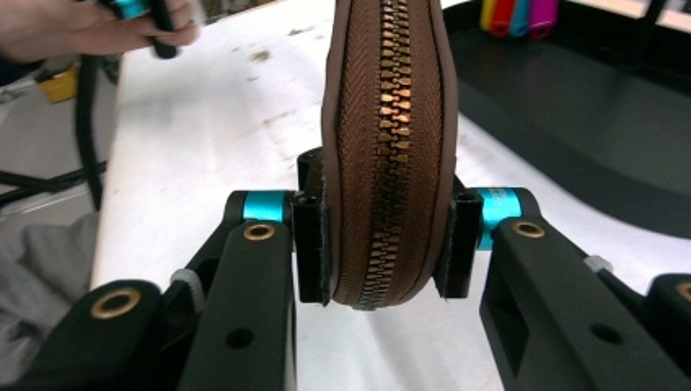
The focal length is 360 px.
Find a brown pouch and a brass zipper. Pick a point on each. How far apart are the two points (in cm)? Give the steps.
Brown pouch: pixel (390, 109), depth: about 7.6 cm
Brass zipper: pixel (395, 56), depth: about 7.7 cm
Gap in the image plane: about 1.2 cm
Depth gap = 7.7 - 7.6 = 0.1 cm
Straight-line distance = sqrt(gap in the image plane^2 + depth gap^2) = sqrt(1.2^2 + 0.1^2) = 1.2 cm
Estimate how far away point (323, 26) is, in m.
0.45
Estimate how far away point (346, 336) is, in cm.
17.1
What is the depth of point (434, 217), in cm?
8.5
